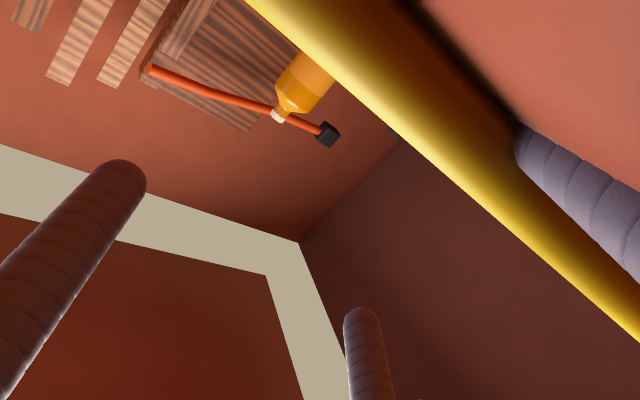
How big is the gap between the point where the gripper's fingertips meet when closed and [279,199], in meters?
4.298

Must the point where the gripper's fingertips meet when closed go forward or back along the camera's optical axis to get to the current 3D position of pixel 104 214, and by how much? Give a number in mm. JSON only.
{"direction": "back", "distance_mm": 39}

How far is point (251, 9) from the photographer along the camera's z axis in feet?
8.121

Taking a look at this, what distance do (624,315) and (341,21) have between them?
4.48 inches

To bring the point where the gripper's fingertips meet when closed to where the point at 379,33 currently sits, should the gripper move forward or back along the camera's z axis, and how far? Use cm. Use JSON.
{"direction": "back", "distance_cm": 8.8}

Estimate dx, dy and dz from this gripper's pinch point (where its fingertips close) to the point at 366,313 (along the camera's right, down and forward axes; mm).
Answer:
(23, 50, 24)

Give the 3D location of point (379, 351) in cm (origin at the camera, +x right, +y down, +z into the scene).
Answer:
(2.4, 6.1, 15.0)

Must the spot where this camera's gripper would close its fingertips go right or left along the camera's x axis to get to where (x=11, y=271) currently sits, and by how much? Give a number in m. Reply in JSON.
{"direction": "left", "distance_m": 0.062}

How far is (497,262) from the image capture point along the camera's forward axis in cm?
322.2

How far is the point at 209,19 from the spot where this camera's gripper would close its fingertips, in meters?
2.671

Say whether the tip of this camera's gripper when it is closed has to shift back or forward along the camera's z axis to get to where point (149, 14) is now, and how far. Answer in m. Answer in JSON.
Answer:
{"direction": "forward", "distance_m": 2.125}

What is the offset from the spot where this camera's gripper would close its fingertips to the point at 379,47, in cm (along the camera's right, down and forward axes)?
(1.1, -2.2, -8.7)

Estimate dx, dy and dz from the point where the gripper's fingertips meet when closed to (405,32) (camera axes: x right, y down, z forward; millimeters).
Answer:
(15, -25, -87)

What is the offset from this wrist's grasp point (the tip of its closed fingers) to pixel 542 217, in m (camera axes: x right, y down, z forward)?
(0.049, 0.003, -0.064)

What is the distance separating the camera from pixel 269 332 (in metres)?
4.750

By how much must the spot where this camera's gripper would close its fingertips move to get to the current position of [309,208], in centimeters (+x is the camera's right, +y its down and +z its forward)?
(-13.0, 10.7, 456.1)

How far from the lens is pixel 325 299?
442.9cm

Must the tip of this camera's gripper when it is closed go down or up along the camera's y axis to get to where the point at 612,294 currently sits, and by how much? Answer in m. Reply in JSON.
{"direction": "down", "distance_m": 0.024}
